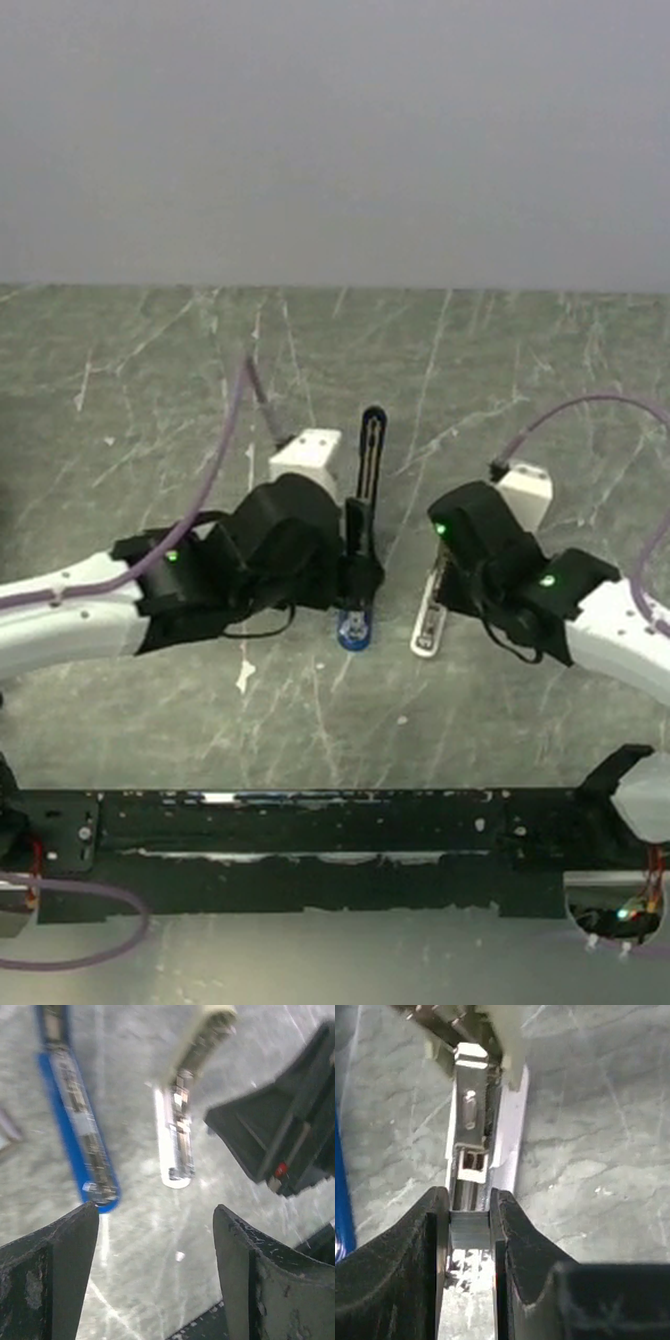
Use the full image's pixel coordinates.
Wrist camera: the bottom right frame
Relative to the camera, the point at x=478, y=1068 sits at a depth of 15.4 cm.
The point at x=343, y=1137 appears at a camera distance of 23.0 cm.
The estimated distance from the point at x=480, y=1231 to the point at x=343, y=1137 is 10.8 cm.
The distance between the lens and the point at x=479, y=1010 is 12.0 cm.
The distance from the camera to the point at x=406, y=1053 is 21.5 cm.
